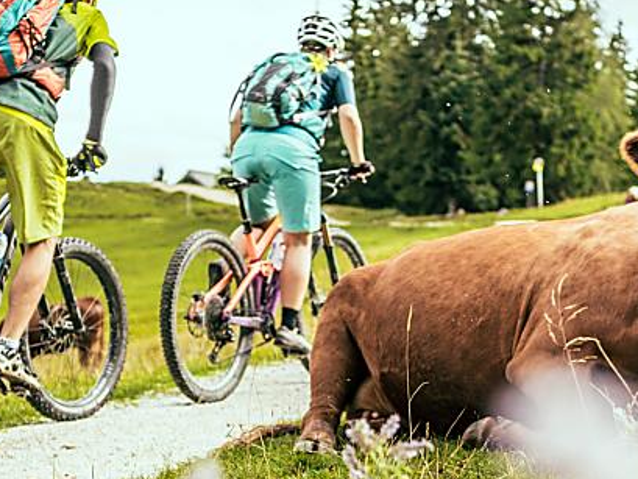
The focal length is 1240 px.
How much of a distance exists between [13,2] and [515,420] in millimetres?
3980

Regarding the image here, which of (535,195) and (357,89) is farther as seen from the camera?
(357,89)

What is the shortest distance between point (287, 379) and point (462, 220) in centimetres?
3211

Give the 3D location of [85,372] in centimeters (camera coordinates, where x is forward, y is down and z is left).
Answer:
(987, 106, 186)

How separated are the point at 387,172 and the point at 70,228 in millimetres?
15302

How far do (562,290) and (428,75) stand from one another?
50057mm

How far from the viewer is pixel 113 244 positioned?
44.8 metres

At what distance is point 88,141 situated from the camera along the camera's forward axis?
7.95 meters

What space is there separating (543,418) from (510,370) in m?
0.75

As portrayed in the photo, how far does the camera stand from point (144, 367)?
11847 mm

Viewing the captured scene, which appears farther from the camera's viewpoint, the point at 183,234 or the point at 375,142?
the point at 375,142

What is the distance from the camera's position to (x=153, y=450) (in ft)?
23.4

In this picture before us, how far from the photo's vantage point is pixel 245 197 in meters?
9.57

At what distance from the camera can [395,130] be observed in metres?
56.4

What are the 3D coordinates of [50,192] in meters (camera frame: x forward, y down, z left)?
(7.59, -0.28, 1.63)

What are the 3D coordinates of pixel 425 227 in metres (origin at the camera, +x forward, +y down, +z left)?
(41.36, -0.41, -3.54)

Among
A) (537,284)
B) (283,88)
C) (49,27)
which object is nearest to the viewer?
(537,284)

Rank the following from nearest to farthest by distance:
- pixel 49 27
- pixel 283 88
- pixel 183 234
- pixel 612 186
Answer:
pixel 49 27, pixel 283 88, pixel 183 234, pixel 612 186

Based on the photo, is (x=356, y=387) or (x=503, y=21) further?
(x=503, y=21)

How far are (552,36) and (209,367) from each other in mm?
44154

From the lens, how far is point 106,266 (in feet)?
29.6

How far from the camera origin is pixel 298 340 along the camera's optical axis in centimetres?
984

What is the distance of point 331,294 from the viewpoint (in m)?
6.42
